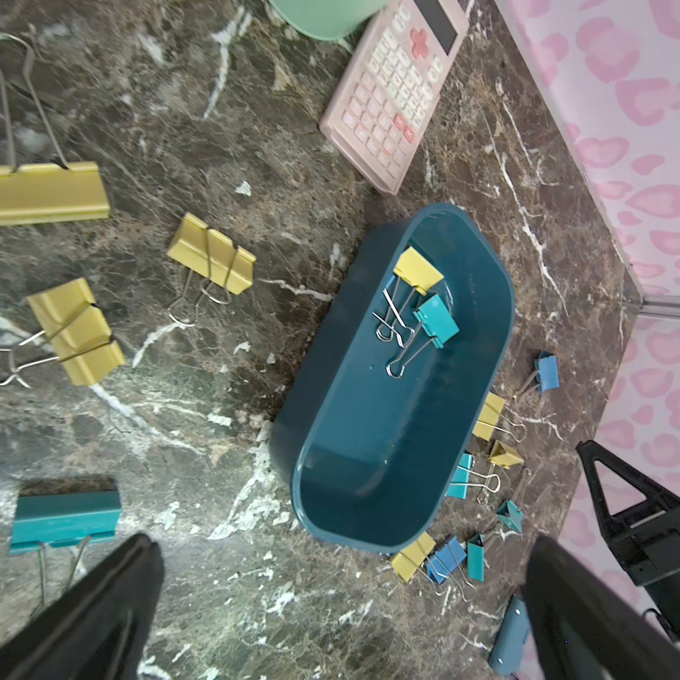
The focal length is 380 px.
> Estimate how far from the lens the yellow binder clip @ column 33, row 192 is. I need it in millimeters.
186 mm
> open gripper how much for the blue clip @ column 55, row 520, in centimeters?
2.8 cm
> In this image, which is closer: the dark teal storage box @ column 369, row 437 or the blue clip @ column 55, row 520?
the blue clip
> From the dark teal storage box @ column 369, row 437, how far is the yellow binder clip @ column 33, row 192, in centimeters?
29.1 cm
